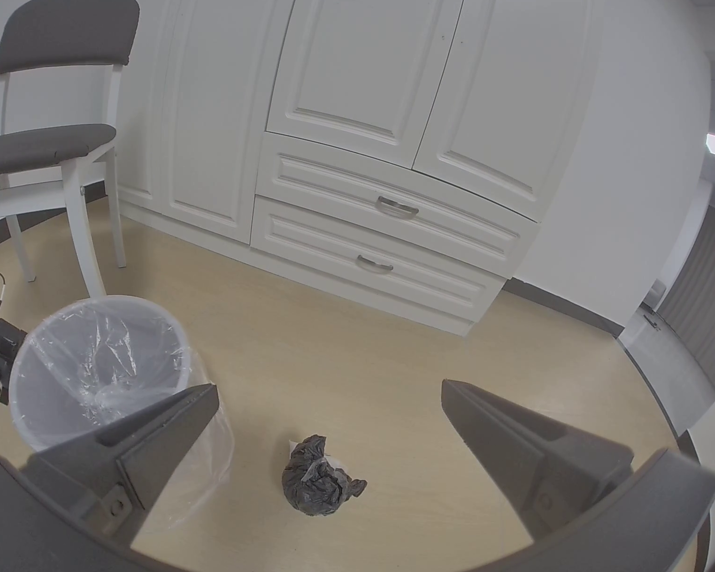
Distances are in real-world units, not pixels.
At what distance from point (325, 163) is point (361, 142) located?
106 millimetres

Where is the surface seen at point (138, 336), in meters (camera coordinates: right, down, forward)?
(-0.293, 0.076, 0.250)

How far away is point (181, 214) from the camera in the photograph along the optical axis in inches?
27.82

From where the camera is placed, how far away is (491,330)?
3.081 feet

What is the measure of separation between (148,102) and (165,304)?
0.68 meters

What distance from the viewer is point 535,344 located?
37.65 inches

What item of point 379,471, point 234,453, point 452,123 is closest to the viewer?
point 234,453

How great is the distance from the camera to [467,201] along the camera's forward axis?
1.912 feet

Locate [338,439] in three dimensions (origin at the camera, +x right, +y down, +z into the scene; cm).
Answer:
(-3.1, 30.1, 43.6)

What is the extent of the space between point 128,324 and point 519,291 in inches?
65.61

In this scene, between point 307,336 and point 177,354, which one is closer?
point 177,354

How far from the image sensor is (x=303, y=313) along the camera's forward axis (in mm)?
695

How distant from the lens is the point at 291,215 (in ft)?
2.19

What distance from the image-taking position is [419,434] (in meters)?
0.49

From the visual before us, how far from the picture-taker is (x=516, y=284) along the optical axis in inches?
51.29

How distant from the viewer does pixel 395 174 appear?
1.868 feet

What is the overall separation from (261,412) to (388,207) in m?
0.56

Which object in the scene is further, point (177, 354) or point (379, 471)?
point (379, 471)

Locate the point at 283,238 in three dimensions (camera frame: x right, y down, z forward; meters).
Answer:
(-0.224, -0.146, 0.714)

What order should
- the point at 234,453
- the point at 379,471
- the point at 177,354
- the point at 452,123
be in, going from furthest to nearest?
the point at 452,123
the point at 379,471
the point at 234,453
the point at 177,354

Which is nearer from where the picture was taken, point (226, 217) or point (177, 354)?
point (177, 354)

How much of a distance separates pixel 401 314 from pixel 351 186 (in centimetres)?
44.2

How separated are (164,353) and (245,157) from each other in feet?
1.90
